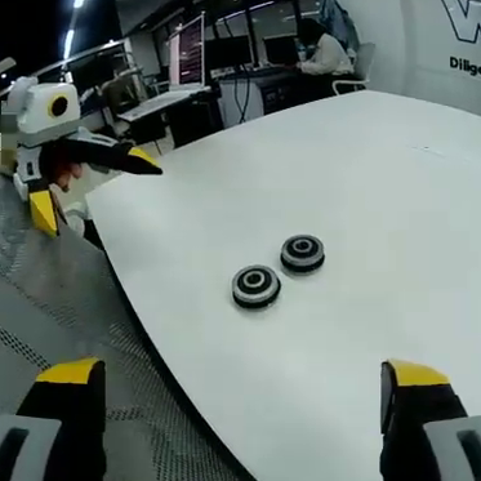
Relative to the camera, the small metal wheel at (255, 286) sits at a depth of 23 cm.
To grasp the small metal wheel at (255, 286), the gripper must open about 4 cm.
